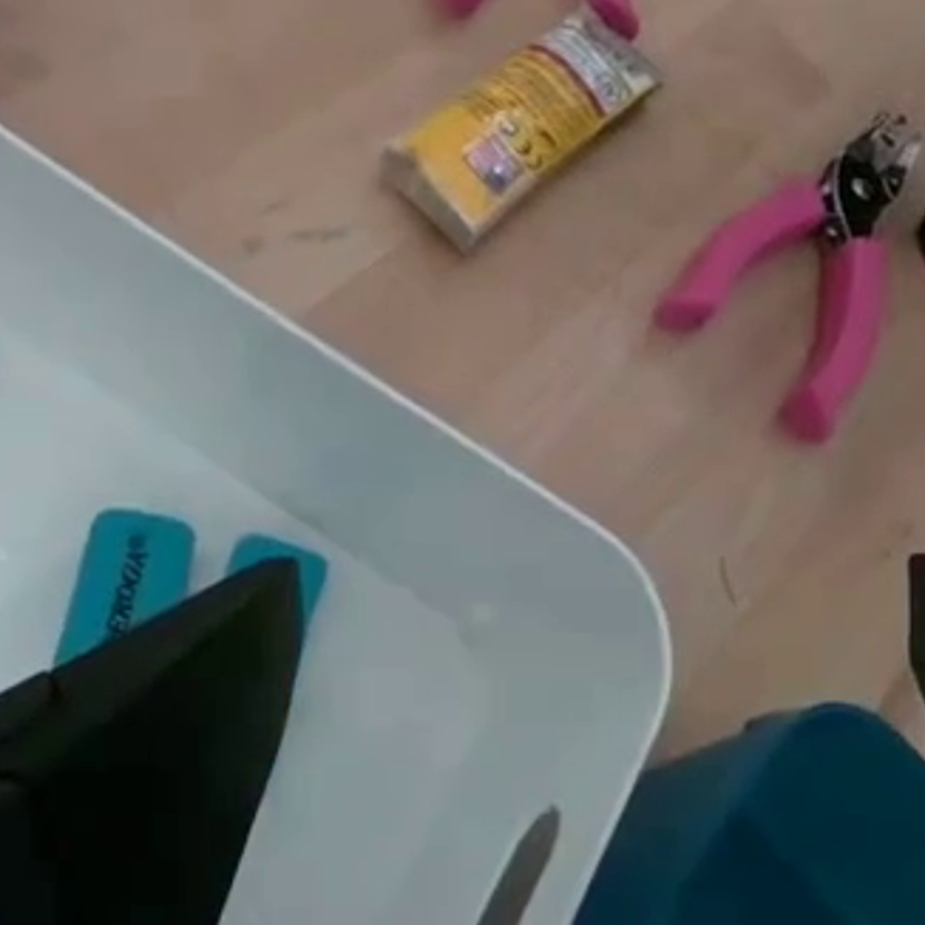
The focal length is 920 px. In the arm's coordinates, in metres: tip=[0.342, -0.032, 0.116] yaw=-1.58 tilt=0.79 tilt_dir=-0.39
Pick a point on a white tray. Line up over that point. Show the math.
White tray: at (534, 588)
Where the gripper would land: (373, 683)
Offset right in the image ~ 0.022 m
Offset up in the image ~ 0.015 m
Image right, in the arm's axes = (cos(yaw), sin(yaw)) = (cos(-1.58), sin(-1.58)) = (-0.009, -1.000)
Image up, in the arm's axes = (-sin(yaw), cos(yaw)) = (1.000, -0.009)
Move = offset right * image right + offset up * image up = 0.022 * (-0.009, -1.000) + 0.015 * (1.000, -0.009) = (0.015, -0.022) m
Target = tip + move = (0.342, -0.032) + (0.015, -0.022) = (0.357, -0.054) m
Distance to move = sqrt(0.015**2 + (-0.022)**2) = 0.027 m
Lined up already (within 0.02 m)? 0.027 >= 0.02, so no
